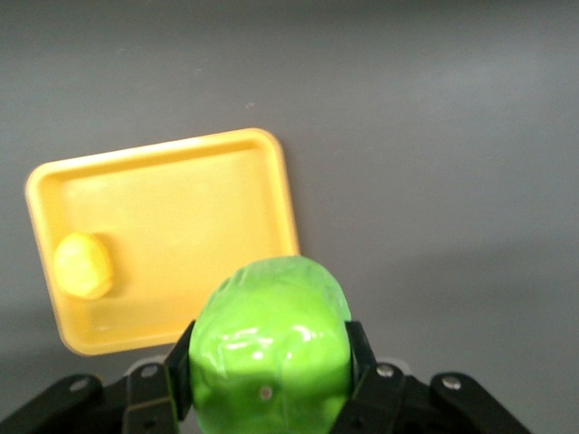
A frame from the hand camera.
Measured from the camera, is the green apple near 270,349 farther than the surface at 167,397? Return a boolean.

true

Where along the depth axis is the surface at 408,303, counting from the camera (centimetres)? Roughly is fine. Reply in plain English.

The surface at 408,303 lies at roughly 51 centimetres from the camera.

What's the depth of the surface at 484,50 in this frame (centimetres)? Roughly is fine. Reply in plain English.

The distance between the lens and the surface at 484,50 is 47 centimetres.

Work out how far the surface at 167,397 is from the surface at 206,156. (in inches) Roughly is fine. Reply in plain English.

distance from the surface at 167,397 to the surface at 206,156 is roughly 16 inches

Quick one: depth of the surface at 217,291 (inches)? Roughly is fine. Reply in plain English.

The distance from the camera to the surface at 217,291 is 6 inches.

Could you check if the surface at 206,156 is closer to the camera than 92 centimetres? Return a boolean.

true

